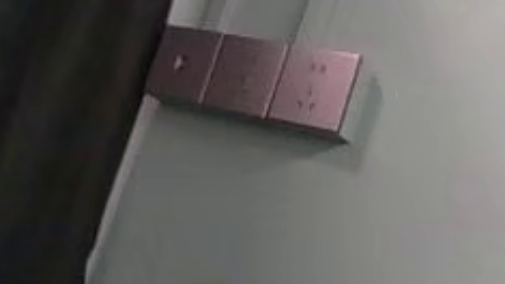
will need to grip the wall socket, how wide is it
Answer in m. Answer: 0.09m
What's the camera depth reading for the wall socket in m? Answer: 0.91m
